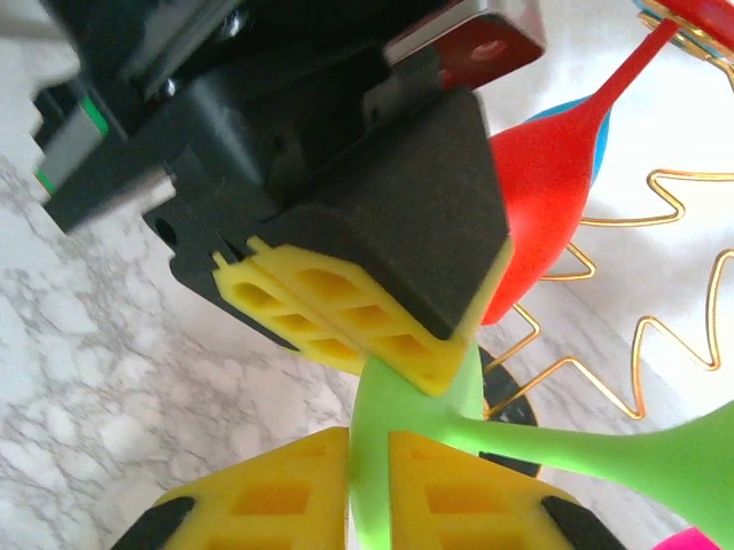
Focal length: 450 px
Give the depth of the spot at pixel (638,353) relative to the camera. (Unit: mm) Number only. 660
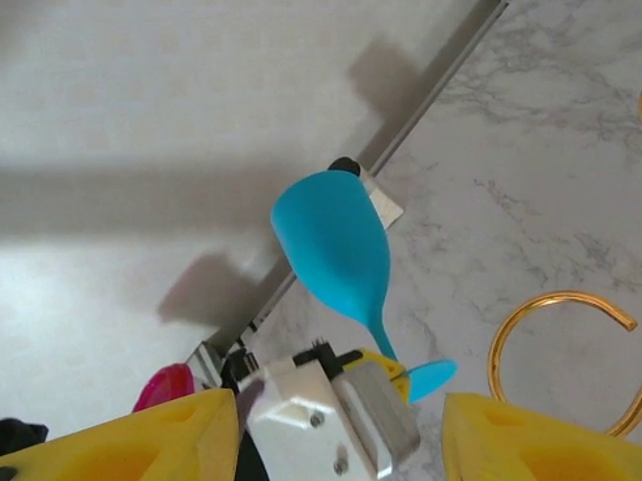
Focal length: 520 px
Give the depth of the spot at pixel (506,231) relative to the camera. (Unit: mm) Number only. 540
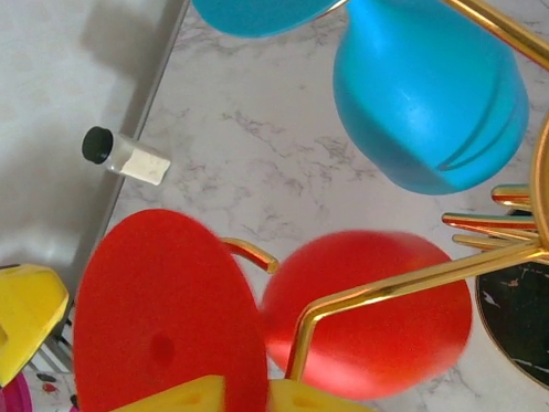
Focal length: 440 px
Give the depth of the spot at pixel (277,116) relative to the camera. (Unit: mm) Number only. 498
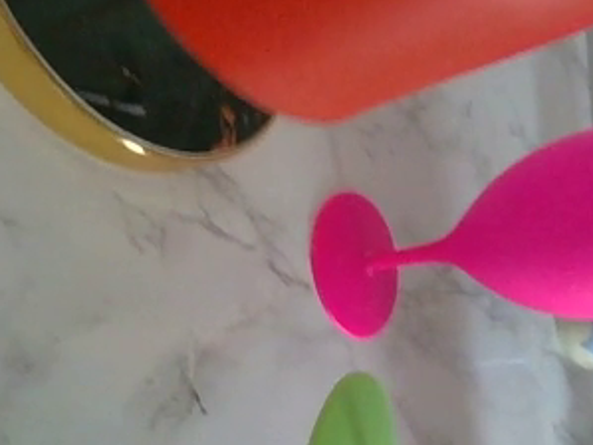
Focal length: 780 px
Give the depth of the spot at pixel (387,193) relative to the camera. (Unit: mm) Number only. 432
